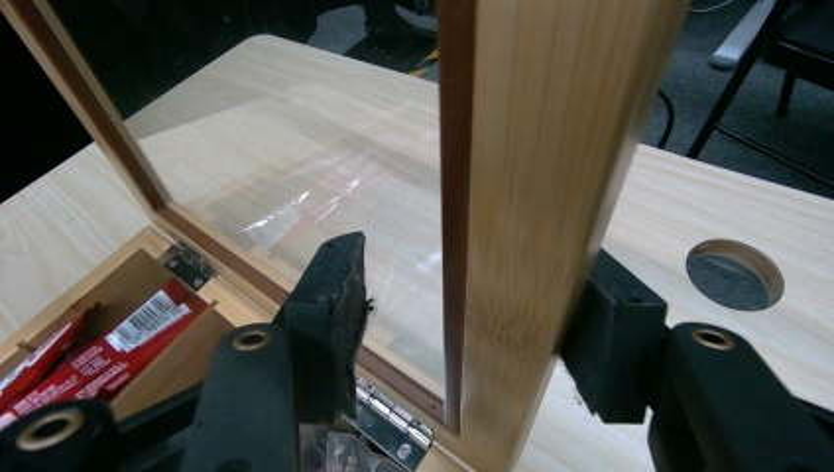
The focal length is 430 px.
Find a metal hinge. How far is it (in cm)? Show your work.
Pixel: (390, 425)
Edges: (372, 441), (399, 405)
Size in the image = sqrt((399 - 372)**2 + (441 - 405)**2) = 45 px
True size ~ 1.6 cm
Distance = focal length * true size / size in the image = 430 * 1.6 / 45 = 15.3 cm
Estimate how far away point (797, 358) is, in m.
0.22
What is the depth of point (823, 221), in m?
0.27
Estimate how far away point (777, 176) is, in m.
1.02
